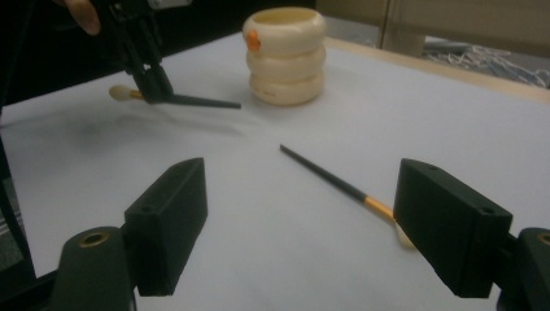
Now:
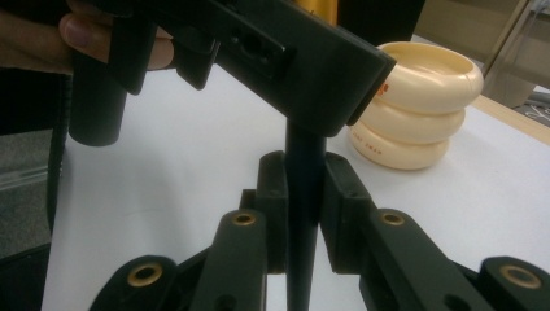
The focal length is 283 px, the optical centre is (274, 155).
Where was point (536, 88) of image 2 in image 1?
[426, 39]
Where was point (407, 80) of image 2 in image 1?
[275, 34]
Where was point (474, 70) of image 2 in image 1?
[316, 17]
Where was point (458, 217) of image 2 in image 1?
[339, 123]
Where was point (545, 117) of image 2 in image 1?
[440, 61]
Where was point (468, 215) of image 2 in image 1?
[346, 120]
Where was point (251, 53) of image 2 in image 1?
moved
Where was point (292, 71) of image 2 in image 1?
moved
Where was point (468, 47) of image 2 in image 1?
[363, 15]
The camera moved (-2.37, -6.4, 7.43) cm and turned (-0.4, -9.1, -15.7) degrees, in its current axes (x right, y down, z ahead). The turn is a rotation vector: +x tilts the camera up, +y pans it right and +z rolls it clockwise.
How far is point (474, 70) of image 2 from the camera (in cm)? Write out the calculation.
Same point in image 1: (316, 17)
Lens distortion: small
Corrected for the turn = (316, 17) rotated by (0.4, 9.1, 15.7) degrees = (402, 32)
Parallax in x = 402 - 474 = -72 px
Pixels from centre = 402 - 274 = 128 px
Depth = (focal length * move right - pixels from centre * move ahead) / parallax = (283 * (-2.37) - 128 * 7.43) / (-72) = (-670.71 - 951.04) / (-72) = -1621.75 / (-72) = 22.5 cm
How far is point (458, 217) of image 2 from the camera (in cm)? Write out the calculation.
Same point in image 1: (339, 123)
Lens distortion: small
Corrected for the turn = (339, 123) rotated by (0.4, 9.1, 15.7) degrees = (395, 145)
Parallax in y = 145 - 217 = -72 px
Pixels from centre = 145 - 155 = -10 px
Depth = (focal length * move down - pixels from centre * move ahead) / parallax = (283 * (-6.4) - (-10) * 7.43) / (-72) = (-1811.2 - (-74.3)) / (-72) = -1736.9 / (-72) = 24.1 cm
